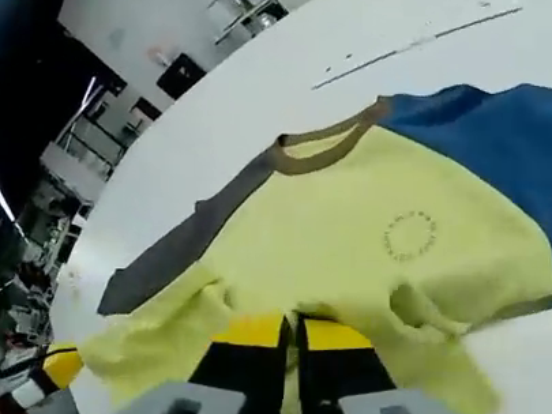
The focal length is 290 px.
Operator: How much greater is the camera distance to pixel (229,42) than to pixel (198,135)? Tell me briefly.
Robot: Approximately 189.8 centimetres.
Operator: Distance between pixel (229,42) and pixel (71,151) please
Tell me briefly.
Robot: My estimate is 405.5 centimetres.
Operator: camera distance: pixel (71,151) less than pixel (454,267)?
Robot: no
